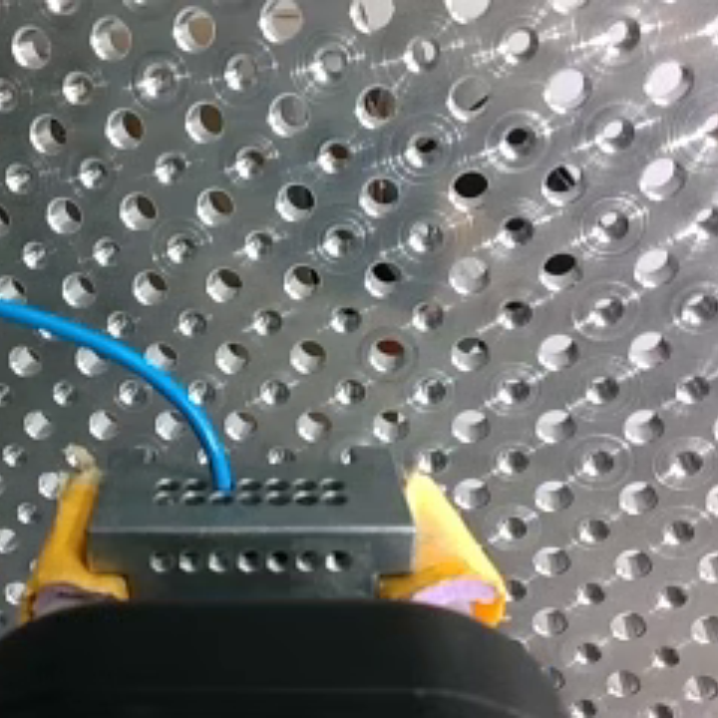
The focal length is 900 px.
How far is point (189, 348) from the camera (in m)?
0.239
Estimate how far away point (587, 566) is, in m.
0.240
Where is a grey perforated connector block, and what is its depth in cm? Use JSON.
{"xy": [297, 537], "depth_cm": 11.1}
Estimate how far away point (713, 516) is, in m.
0.226
